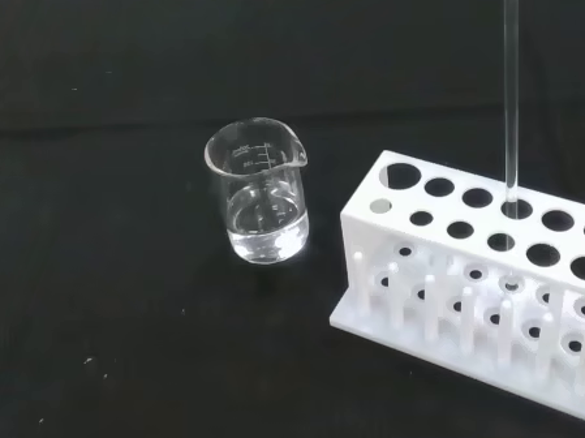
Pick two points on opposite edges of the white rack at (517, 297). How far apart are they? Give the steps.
True size ≈ 13.2 cm
Opposite edges: (482, 379), (533, 191)
Size in pixels = √((533 - 482)² + (379 - 191)²) = 195 px
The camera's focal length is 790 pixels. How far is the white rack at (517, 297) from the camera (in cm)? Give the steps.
Depth = focal length × true size / size in pixels = 790 × 13.2 / 195 = 53.5 cm
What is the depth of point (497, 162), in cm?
70.5
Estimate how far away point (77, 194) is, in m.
0.697
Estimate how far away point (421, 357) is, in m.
0.556
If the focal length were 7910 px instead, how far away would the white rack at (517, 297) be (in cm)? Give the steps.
Depth = focal length × true size / size in pixels = 7910 × 13.2 / 195 = 535.4 cm
